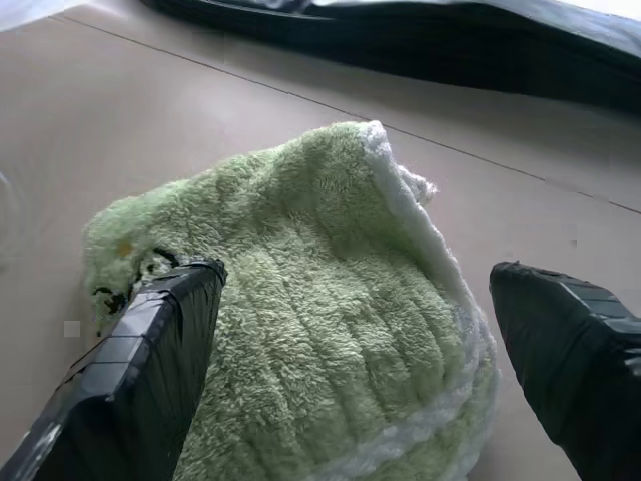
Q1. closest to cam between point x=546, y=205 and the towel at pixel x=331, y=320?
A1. towel at pixel x=331, y=320

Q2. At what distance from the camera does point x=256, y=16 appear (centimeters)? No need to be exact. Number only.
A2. 29

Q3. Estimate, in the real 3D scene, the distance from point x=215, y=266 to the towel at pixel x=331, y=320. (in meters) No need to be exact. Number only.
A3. 0.04

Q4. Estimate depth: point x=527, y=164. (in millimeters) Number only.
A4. 236

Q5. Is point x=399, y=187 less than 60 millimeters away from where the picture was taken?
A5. Nope

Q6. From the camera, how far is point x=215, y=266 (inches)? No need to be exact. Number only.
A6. 4

